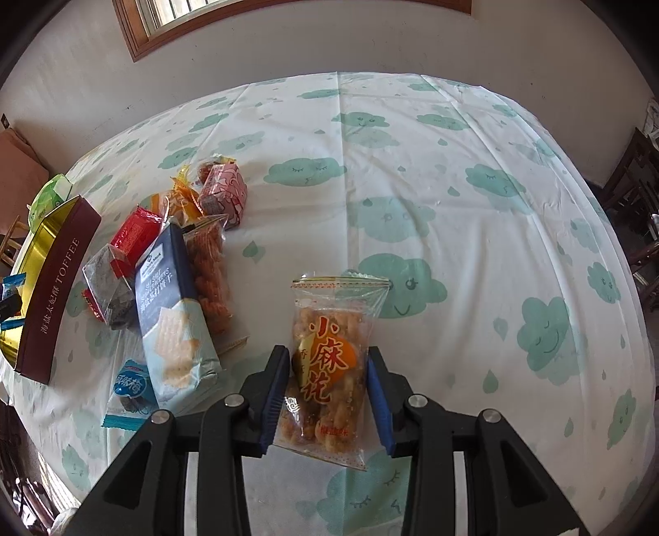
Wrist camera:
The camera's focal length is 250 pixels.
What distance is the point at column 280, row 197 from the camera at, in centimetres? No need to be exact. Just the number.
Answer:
20
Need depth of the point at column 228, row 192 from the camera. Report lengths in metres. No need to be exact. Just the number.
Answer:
0.17
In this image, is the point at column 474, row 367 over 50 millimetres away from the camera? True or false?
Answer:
True.
